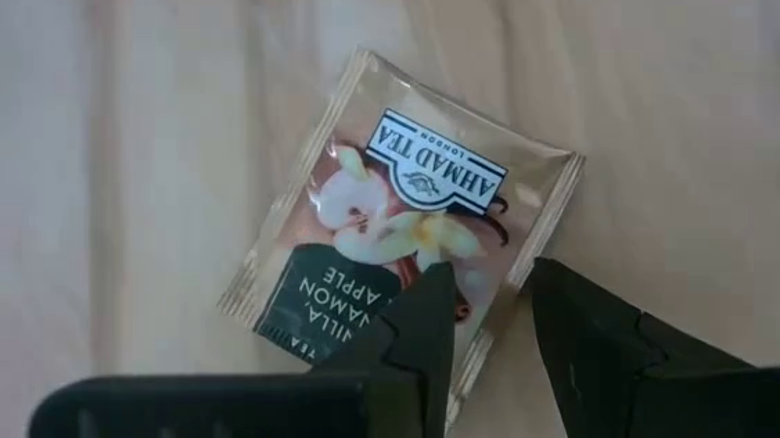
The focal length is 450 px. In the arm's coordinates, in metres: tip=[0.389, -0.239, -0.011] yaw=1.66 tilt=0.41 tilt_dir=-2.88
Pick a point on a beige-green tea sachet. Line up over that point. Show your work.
Beige-green tea sachet: pixel (395, 209)
Where the gripper would land: (488, 271)
Offset right in the image ~ -0.022 m
Offset up in the image ~ 0.015 m
Image right, in the arm's axes = (cos(yaw), sin(yaw)) = (cos(1.66), sin(1.66)) = (-0.089, 0.996)
Image up, in the arm's axes = (-sin(yaw), cos(yaw)) = (-0.996, -0.089)
Move = offset right * image right + offset up * image up = -0.022 * (-0.089, 0.996) + 0.015 * (-0.996, -0.089) = (-0.013, -0.023) m
New position = tip + move = (0.389, -0.239) + (-0.013, -0.023) = (0.376, -0.262) m
Length of the move = sqrt((-0.013)**2 + (-0.023)**2) = 0.026 m
Lined up before moving (within 0.02 m)? 0.026 >= 0.02, so no
